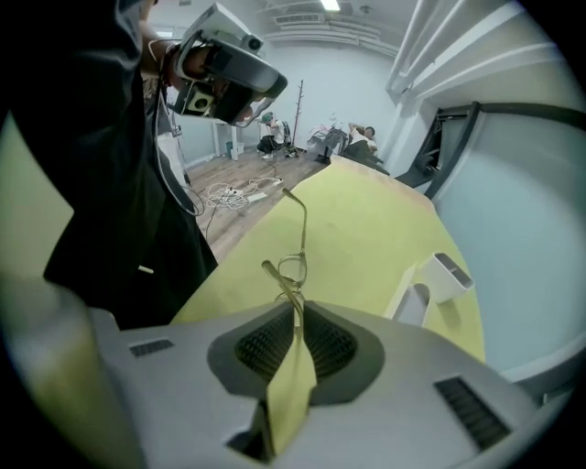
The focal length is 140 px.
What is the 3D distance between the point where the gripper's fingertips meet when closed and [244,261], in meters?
0.16

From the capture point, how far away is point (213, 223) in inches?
48.33

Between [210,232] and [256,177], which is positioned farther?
[256,177]

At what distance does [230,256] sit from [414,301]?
0.39 metres

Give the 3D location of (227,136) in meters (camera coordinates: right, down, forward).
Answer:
(-1.384, -1.868, 2.234)

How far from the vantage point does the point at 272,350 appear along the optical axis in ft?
0.23

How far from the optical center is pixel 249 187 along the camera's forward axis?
5.682 feet

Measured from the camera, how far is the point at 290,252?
271 millimetres

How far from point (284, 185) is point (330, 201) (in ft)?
5.26

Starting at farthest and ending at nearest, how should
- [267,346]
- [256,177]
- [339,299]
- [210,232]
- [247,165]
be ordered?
[247,165] → [256,177] → [210,232] → [339,299] → [267,346]

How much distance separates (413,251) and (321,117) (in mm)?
3311

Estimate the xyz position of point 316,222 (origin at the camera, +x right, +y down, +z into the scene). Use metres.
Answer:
(0.048, -0.023, 0.347)

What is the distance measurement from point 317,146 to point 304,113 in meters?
0.86

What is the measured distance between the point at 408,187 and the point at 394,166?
150.7 cm

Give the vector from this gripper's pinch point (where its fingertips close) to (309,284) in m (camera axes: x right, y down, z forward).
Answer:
(0.027, 0.040, 0.124)

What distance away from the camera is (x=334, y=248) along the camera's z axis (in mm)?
297

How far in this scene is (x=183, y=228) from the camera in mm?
215

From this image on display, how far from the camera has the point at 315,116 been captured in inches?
98.15

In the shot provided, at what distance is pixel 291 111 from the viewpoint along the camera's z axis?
256.4 cm

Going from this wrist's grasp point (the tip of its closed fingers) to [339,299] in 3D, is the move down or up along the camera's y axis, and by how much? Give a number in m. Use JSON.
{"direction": "down", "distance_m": 0.065}

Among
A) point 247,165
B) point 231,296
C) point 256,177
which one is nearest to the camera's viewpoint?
point 231,296

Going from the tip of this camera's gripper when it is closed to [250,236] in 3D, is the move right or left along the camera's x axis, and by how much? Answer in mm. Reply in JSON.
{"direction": "left", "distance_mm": 92}

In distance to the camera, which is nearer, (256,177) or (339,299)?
(339,299)

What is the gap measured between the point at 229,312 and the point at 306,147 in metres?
3.52

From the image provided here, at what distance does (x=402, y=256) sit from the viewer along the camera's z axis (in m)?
0.32

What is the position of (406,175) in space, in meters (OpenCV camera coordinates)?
(1.198, -0.617, 1.223)

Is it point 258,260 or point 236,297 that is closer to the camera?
point 236,297
